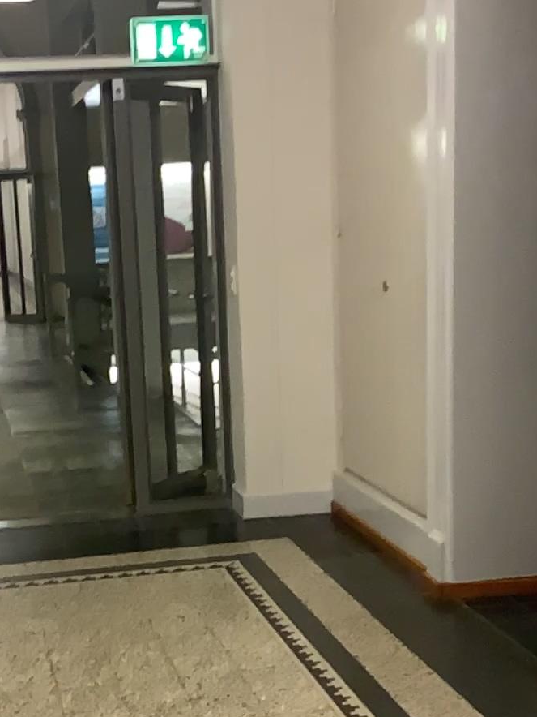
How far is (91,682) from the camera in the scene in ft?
13.4

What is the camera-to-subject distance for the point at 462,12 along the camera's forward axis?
4633mm

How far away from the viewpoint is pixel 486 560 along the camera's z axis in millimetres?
4919

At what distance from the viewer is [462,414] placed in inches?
190

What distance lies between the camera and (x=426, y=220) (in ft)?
15.8

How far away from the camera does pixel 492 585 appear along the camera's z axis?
16.1ft
